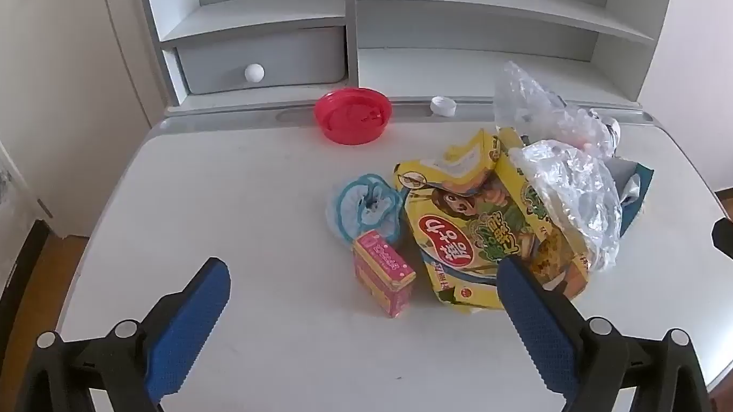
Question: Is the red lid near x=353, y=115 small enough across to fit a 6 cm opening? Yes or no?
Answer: No.

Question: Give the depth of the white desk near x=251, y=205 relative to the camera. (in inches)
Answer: 11.3 in.

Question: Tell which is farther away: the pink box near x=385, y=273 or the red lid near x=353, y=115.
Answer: The red lid.

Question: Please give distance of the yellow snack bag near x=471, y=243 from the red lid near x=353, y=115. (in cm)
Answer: 21.5 cm.

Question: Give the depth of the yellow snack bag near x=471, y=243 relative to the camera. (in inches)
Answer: 8.0 in.

